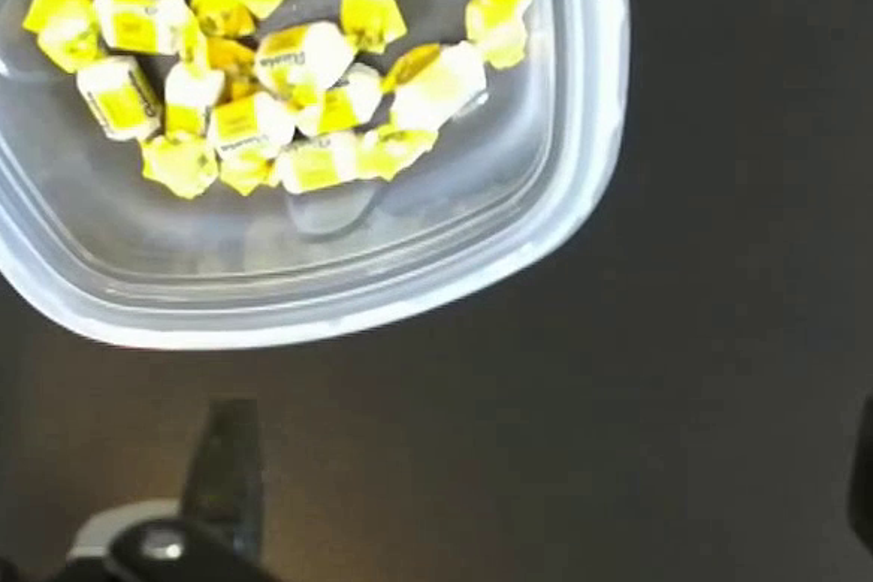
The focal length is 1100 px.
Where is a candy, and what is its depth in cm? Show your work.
Location: (117, 90)
Opposite edges: (100, 60), (142, 138)
Size in pixels = sqrt((142 - 100)^2 + (138 - 60)^2) = 89 px
Physical size: about 2.4 cm
Distance from the camera = focal length * physical size / size in pixels = 1100 * 2.4 / 89 = 29.7 cm
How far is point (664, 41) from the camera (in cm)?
28.9
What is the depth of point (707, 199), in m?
0.309
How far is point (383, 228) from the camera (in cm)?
30.8
